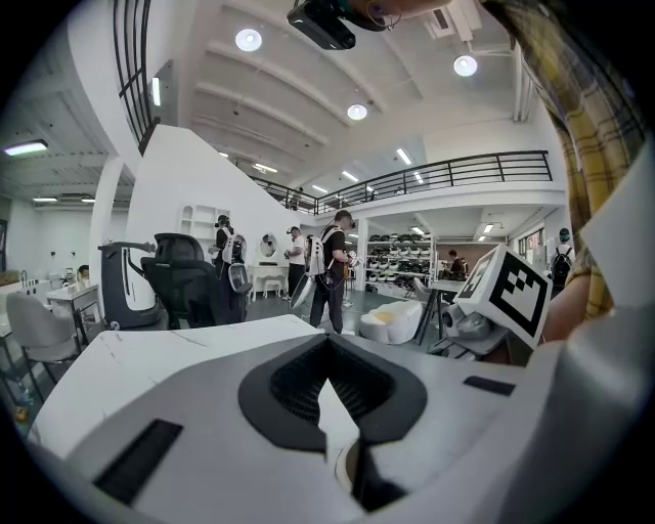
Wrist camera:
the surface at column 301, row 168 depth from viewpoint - 7.2 metres
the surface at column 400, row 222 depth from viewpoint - 4.9 metres
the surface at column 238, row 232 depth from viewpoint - 3.0 metres
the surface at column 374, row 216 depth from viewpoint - 4.4 metres
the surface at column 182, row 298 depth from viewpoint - 0.7 metres
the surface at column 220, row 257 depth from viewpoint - 1.9 metres
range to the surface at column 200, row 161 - 2.3 metres
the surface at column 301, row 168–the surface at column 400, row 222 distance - 5.6 metres
